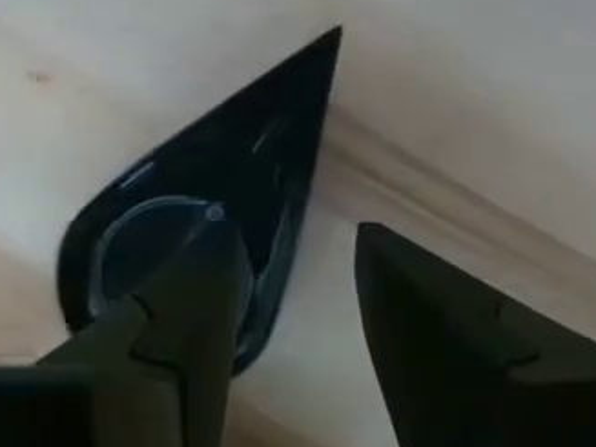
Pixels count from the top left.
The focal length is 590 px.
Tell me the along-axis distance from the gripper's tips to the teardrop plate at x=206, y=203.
0.8 in
